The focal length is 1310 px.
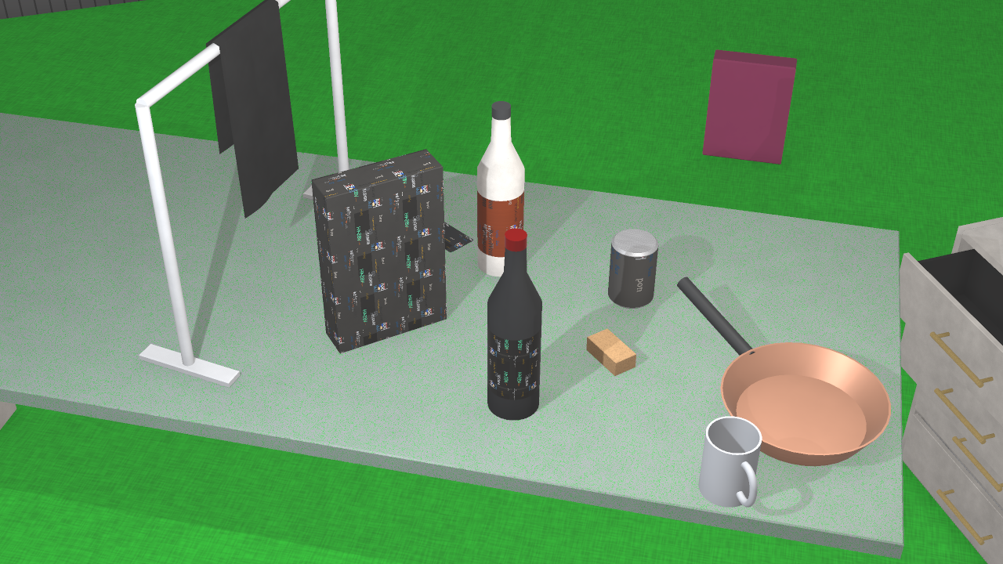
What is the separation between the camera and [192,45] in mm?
4661

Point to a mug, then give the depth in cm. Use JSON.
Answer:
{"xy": [728, 469], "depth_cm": 171.3}

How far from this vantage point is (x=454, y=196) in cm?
235.7

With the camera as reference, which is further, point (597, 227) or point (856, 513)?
point (597, 227)

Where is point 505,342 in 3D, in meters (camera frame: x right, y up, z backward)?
(0.006, -0.084, -1.802)

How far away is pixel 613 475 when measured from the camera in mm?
1801

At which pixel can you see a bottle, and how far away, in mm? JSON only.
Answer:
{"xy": [498, 193], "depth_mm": 2065}

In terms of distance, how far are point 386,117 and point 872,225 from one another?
5.150 feet

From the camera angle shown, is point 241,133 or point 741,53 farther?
point 741,53

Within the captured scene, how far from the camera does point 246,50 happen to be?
74.05 inches

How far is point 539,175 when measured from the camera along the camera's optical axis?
3.985 m

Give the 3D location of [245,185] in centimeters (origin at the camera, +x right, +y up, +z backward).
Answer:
(-38.5, 14.6, -196.3)

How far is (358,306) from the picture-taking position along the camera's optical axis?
196.9 cm

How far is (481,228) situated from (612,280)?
22.9cm

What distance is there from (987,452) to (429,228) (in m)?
1.269

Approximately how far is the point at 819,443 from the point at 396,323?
2.161 feet

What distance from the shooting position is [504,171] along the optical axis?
6.721 feet

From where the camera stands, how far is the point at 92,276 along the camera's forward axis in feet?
7.082

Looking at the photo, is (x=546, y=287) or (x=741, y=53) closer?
(x=546, y=287)
